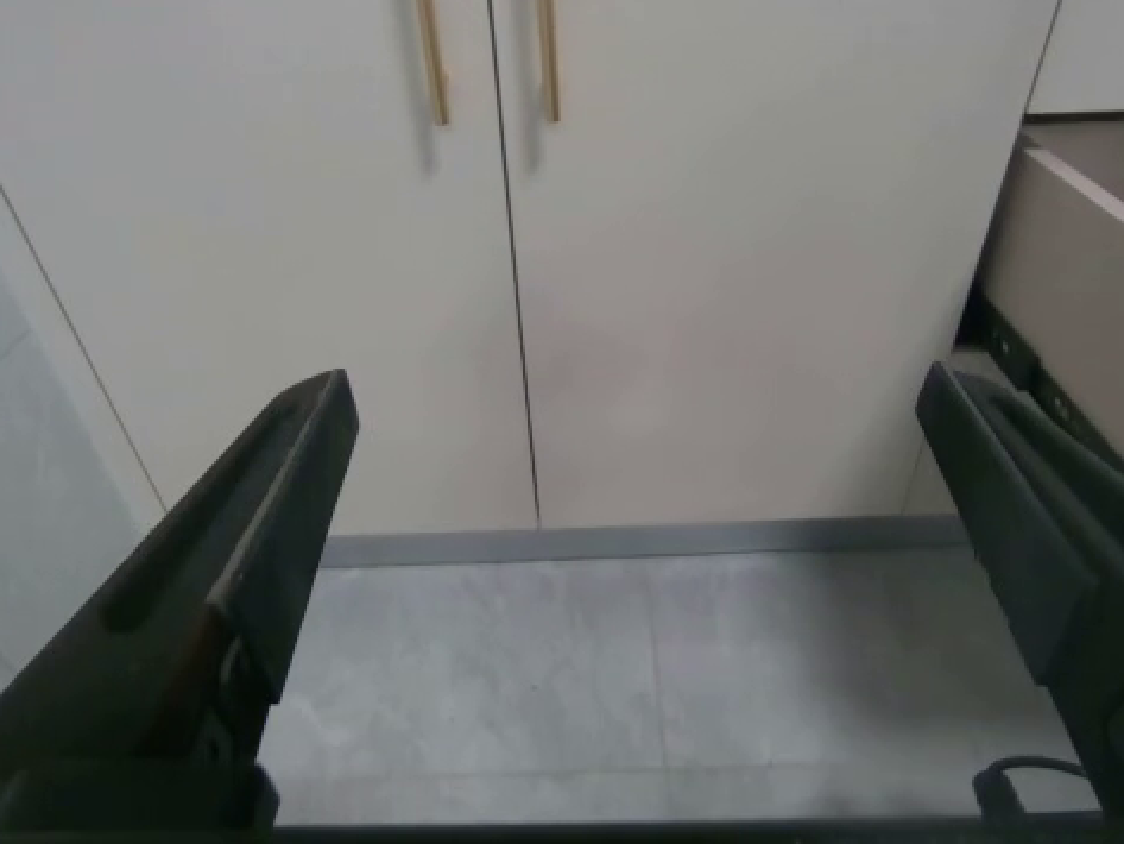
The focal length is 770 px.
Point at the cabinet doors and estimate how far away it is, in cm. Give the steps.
Pixel: (538, 227)
Edge pixels: (516, 256), (975, 256)
Apparent size = 975 - 516 = 459 px
Physical size ≈ 40.9 cm
Depth = focal length * physical size / apparent size = 770 * 40.9 / 459 = 68.6 cm
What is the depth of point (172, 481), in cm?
79.9
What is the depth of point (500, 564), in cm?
98.0
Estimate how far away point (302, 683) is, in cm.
85.0
